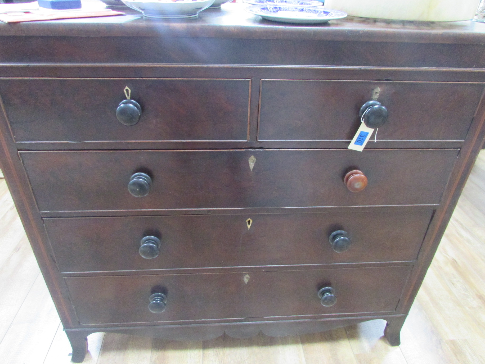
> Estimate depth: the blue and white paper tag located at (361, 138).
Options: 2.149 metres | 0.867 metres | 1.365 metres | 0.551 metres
0.867 metres
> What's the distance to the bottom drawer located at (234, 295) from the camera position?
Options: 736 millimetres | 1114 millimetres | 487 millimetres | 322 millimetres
1114 millimetres
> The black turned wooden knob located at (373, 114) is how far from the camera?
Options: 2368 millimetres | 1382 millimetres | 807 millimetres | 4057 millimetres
807 millimetres
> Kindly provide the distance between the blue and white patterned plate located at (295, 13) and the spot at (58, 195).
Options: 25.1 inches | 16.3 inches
25.1 inches
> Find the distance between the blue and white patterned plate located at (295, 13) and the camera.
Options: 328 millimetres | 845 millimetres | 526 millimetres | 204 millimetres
845 millimetres
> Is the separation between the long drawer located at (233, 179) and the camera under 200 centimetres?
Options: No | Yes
Yes
